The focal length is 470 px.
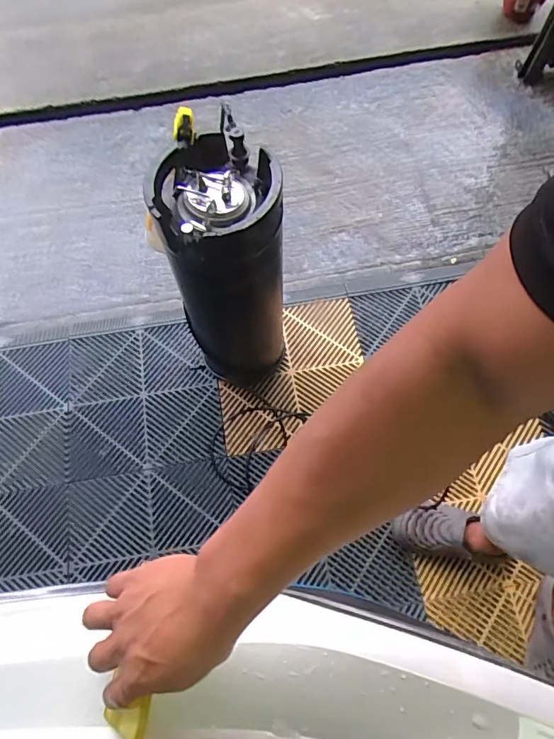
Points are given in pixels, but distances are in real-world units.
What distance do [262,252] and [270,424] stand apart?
20.37 inches

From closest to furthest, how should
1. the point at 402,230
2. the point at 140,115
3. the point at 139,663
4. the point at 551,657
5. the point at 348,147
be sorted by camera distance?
the point at 139,663 < the point at 551,657 < the point at 402,230 < the point at 348,147 < the point at 140,115

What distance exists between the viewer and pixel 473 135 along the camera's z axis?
1525 mm

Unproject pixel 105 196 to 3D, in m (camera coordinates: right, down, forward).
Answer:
(-0.584, -0.586, 1.604)

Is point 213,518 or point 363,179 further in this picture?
point 363,179

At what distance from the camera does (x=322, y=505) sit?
29.2 cm

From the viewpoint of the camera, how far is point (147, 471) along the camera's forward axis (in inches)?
45.21

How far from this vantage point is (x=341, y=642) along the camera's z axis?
0.407 m

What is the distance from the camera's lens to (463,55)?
5.560ft

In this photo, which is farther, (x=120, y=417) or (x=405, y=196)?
(x=405, y=196)

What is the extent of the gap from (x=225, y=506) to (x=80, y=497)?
352 mm

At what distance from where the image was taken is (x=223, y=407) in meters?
1.198

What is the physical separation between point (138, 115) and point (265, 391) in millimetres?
1342

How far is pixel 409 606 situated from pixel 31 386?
106.5 centimetres

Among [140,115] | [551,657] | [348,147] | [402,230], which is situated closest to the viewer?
[551,657]

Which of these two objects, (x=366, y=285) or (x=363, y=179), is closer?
(x=366, y=285)

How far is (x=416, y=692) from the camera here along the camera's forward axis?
0.377 m

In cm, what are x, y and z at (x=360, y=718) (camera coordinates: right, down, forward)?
(6.7, 27.8, 37.7)

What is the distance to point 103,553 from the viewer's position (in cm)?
108.6

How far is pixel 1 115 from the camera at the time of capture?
197.5cm

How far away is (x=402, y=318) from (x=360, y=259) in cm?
22.8

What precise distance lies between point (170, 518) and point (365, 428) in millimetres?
945

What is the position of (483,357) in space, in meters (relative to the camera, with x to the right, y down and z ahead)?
(0.104, -0.006, 0.237)
